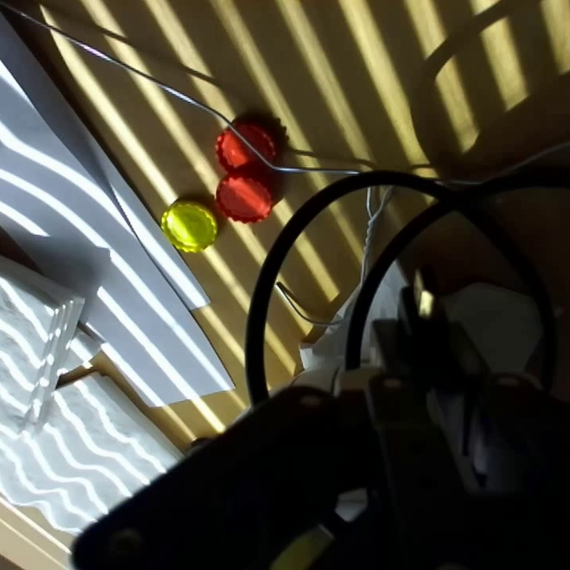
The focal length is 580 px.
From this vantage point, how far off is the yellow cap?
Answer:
330 millimeters
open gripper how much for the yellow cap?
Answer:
31 millimeters
